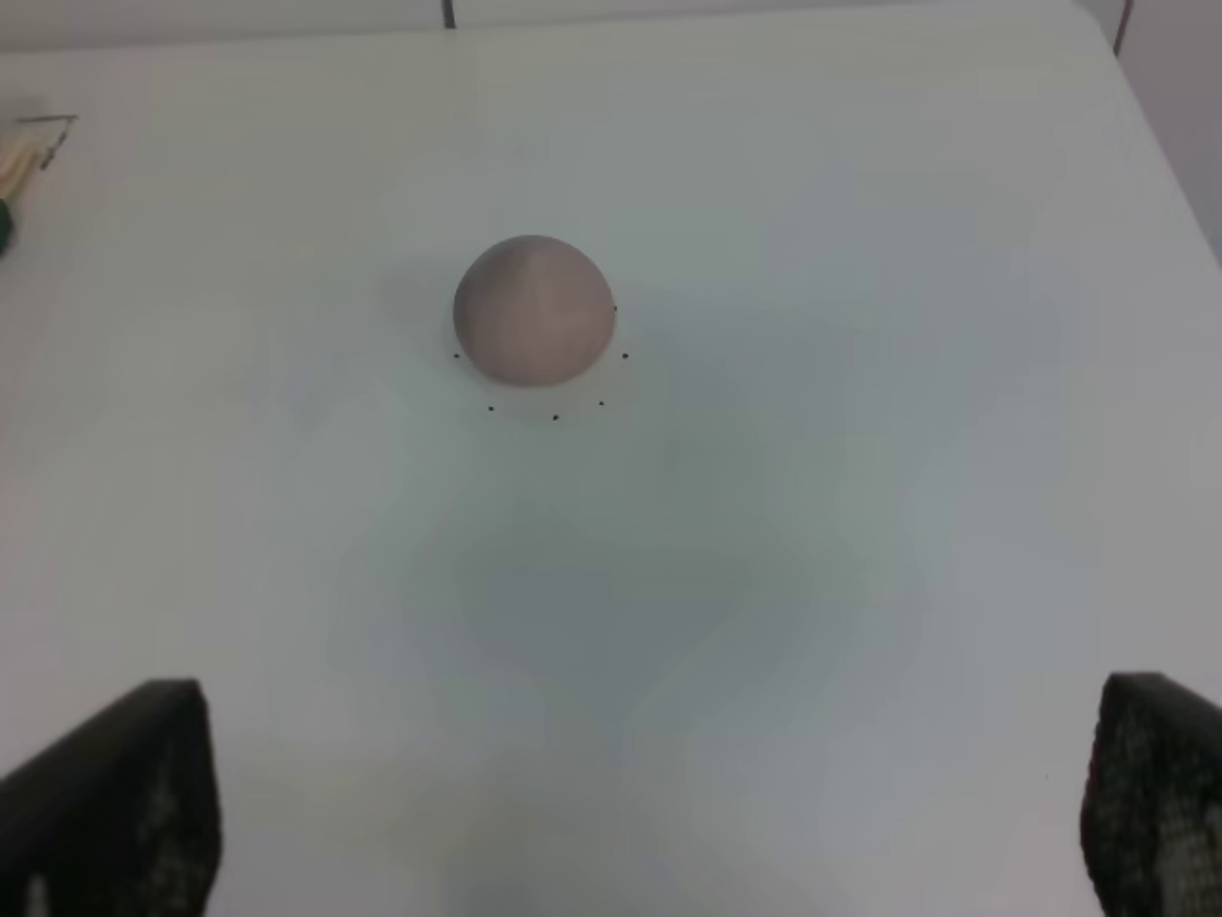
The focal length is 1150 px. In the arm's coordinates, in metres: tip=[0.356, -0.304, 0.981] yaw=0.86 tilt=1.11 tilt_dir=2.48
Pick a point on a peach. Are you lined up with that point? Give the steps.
Peach: at (535, 308)
Spot straight below the gripper: below the picture
Gap right in the picture ≈ -0.051 m
Gap up in the picture ≈ 0.298 m
Picture right, in the arm's axes = (cos(yaw), sin(yaw)) = (cos(0.86), sin(0.86)) = (0.652, 0.758)
Picture up, in the arm's axes = (-sin(yaw), cos(yaw)) = (-0.758, 0.652)
Move = gap right · picture right + gap up · picture up = -0.051 · (0.652, 0.758) + 0.298 · (-0.758, 0.652) = (-0.259, 0.156) m
Target = tip + move = (0.356, -0.304) + (-0.259, 0.156) = (0.097, -0.148) m
Length of the move = √((-0.259)² + 0.156²) = 0.302 m
Lined up (within 0.02 m)? 0.302 ≥ 0.02, so no
